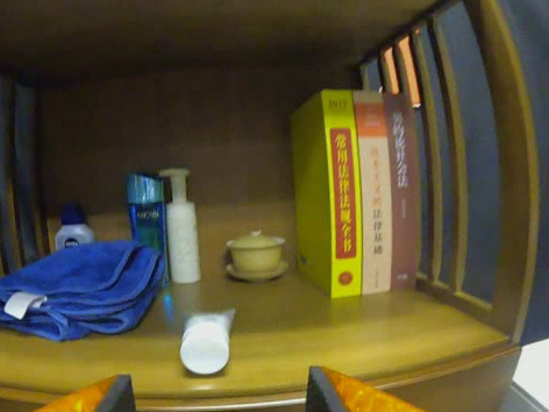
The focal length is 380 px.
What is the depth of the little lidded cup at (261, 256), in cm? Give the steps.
Real span ≈ 8.5 cm
Endpoints: (226, 256), (283, 256)
Span in pixels = 283 - 226 = 57 px
Depth = focal length * real span / span in pixels = 380 * 8.5 / 57 = 56.7 cm
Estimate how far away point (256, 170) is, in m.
0.618
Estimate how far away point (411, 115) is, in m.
0.439
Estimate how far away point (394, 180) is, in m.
0.448
